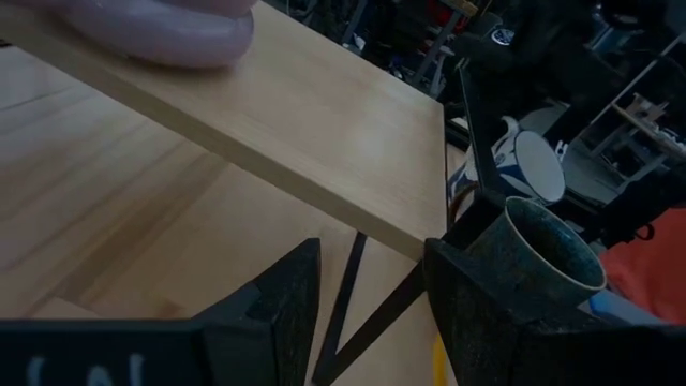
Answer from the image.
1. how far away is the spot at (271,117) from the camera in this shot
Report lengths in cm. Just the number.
16.2
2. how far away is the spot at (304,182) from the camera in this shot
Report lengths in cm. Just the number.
14.4
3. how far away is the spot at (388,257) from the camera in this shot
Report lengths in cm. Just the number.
35.6
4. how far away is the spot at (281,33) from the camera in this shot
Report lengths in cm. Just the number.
24.8
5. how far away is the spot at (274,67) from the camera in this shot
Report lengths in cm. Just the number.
20.2
